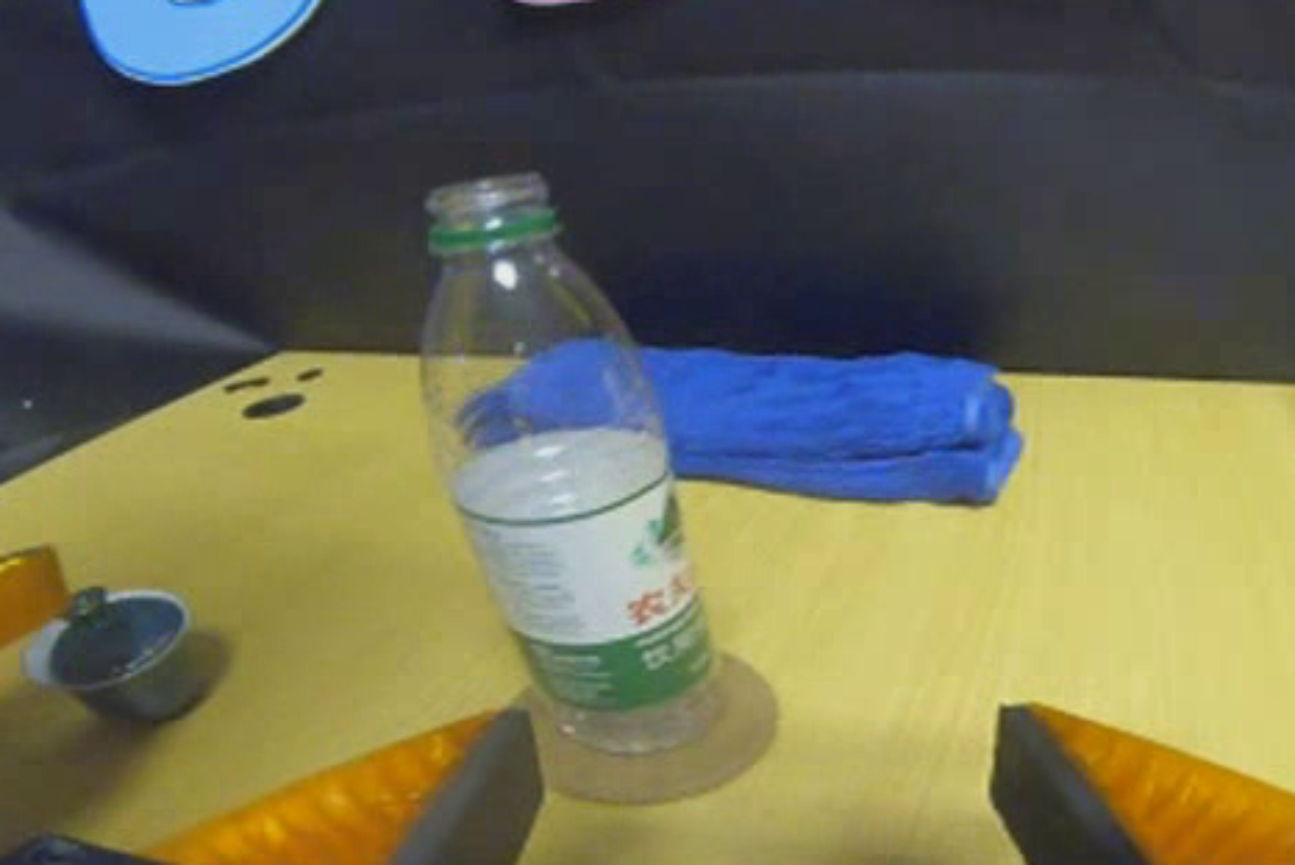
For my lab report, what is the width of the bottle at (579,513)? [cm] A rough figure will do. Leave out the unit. 6
